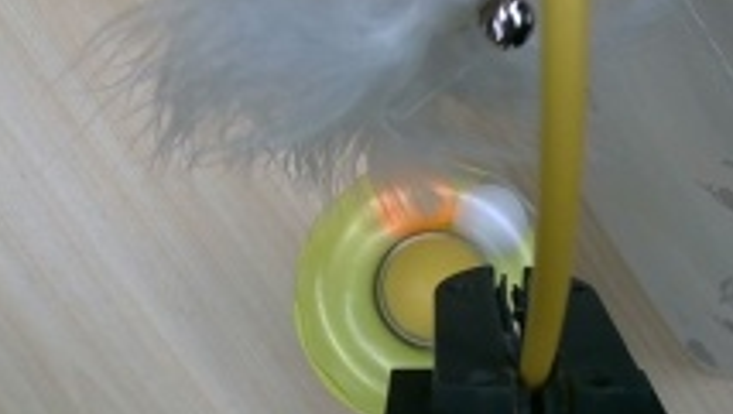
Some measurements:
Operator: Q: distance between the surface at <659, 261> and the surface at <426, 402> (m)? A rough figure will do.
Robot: 0.25 m
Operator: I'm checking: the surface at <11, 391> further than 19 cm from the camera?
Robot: Yes
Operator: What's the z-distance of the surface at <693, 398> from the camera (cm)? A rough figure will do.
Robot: 36 cm
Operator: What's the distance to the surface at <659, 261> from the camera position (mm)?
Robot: 314 mm
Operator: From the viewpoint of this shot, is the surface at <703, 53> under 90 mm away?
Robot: No
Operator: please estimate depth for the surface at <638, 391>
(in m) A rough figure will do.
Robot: 0.08 m
